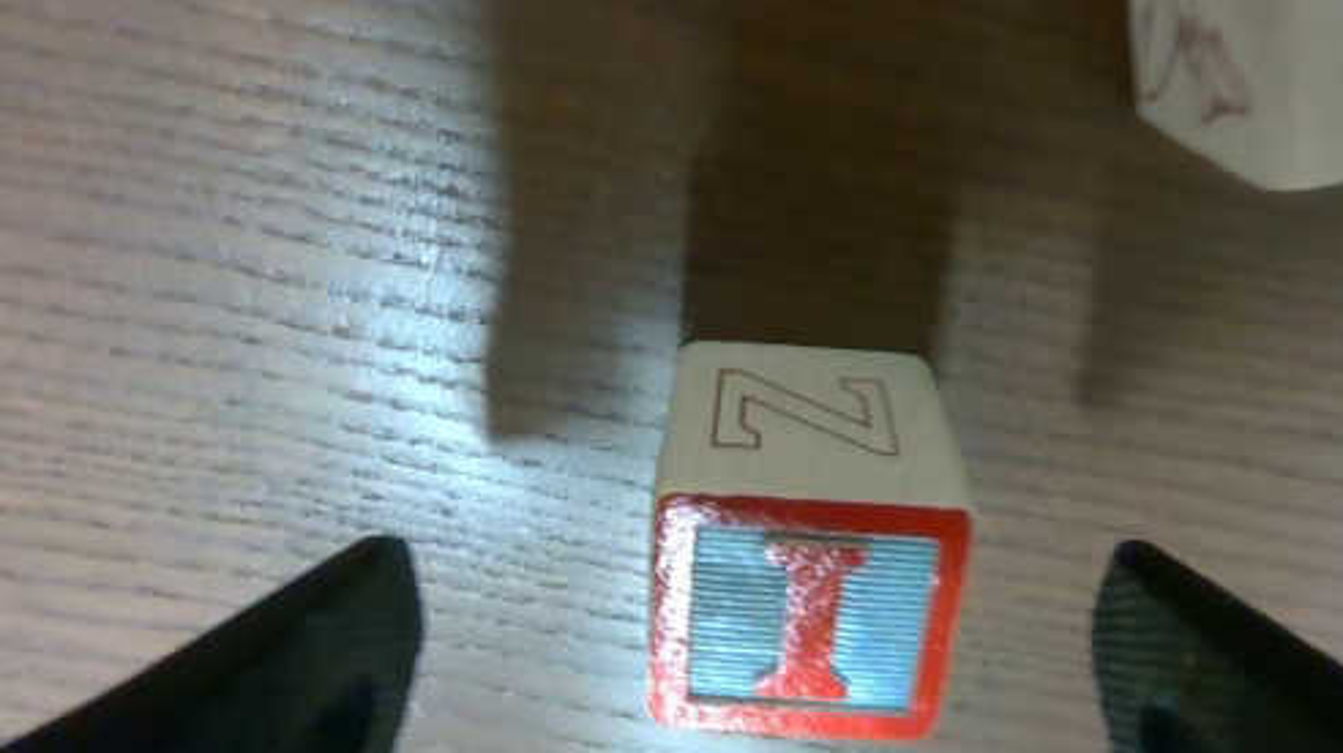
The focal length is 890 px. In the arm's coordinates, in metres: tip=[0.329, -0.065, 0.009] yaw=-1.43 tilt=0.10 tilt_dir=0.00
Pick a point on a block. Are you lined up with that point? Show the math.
Block: pixel (812, 514)
Going straight down, the gripper lands at: (740, 584)
Gap right in the picture ≈ 0.006 m
Gap up in the picture ≈ 0.016 m
Picture right, in the arm's axes = (cos(yaw), sin(yaw)) = (cos(-1.43), sin(-1.43)) = (0.140, -0.990)
Picture up, in the arm's axes = (-sin(yaw), cos(yaw)) = (0.990, 0.140)
Move = gap right * picture right + gap up * picture up = 0.006 * (0.140, -0.990) + 0.016 * (0.990, 0.140) = (0.017, -0.004) m
Goal = tip + move = (0.329, -0.065) + (0.017, -0.004) = (0.346, -0.069) m
Distance to move = sqrt(0.017^2 + (-0.004)^2) = 0.017 m
Lined up (within 0.02 m)? 0.017 < 0.02, so yes
